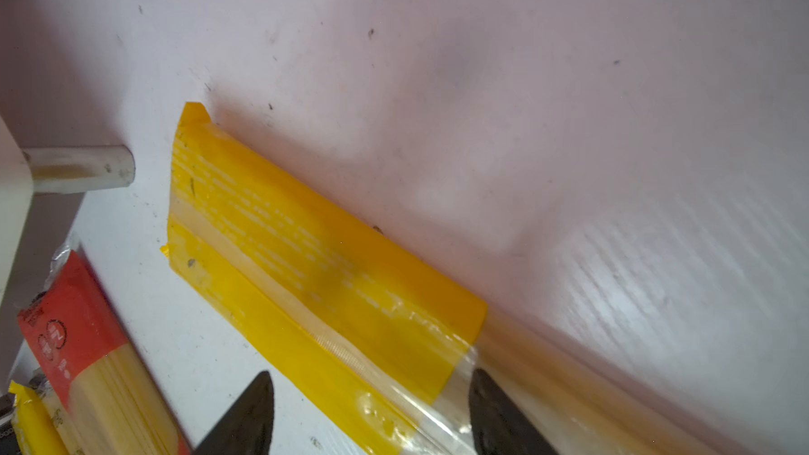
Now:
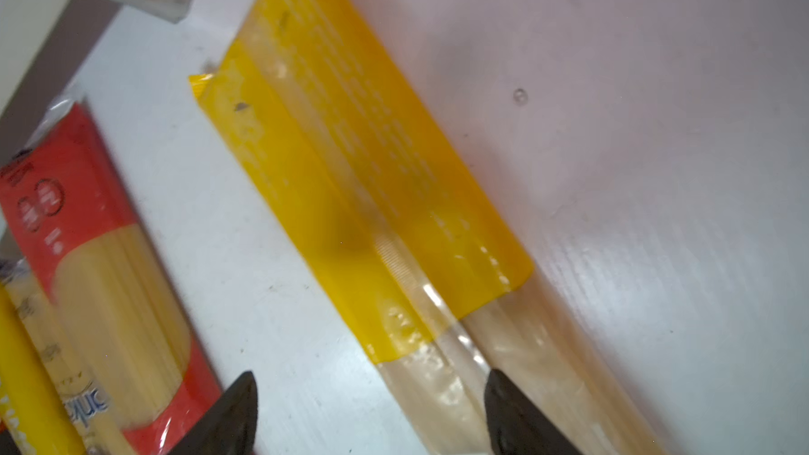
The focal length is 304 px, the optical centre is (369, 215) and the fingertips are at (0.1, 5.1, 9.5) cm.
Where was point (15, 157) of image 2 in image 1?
[34, 301]
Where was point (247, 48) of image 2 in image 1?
[177, 217]
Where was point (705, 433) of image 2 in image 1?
out of view
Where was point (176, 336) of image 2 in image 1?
[164, 439]
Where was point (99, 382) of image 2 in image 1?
out of view
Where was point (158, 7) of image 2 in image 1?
[110, 183]
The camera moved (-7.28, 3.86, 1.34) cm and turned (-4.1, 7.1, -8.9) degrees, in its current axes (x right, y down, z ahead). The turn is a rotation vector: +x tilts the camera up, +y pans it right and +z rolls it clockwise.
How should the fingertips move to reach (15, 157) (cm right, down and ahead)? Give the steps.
Match in image 1: (34, 301)
Lens distortion: small
Corrected for the turn = (34, 301) rotated by (4.1, -7.1, 8.9) degrees = (-67, 227)
Shift in x = -67 - 15 = -82 px
Pixels from centre = -67 - 369 = -436 px
Depth = (focal length · move right - pixels from centre · move ahead) / shift = (304 · (-7.28) - (-436) · 1.34) / (-82) = (-2213.12 - (-584.24)) / (-82) = -1628.88 / (-82) = 19.9 cm
Right of the camera ≈ -23.3 cm
Down from the camera ≈ -3.5 cm
From the fingertips = (right, down, depth) - fingertips = (-23.3, -3.5, 19.9) - (0.1, 5.1, 9.5) = (-23.4, -8.6, 10.4) cm
Between the fingers? no
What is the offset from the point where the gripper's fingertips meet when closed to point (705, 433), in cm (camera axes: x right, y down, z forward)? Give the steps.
Match in image 1: out of view, so can't triangulate
Estimated depth ≈ 12.1 cm
Right of the camera ≈ 13.4 cm
Down from the camera ≈ 8.1 cm
From the fingertips = (right, down, depth) - fingertips = (13.4, 8.1, 12.1) - (0.1, 5.1, 9.5) = (13.3, 3.0, 2.6) cm
Between the fingers? no
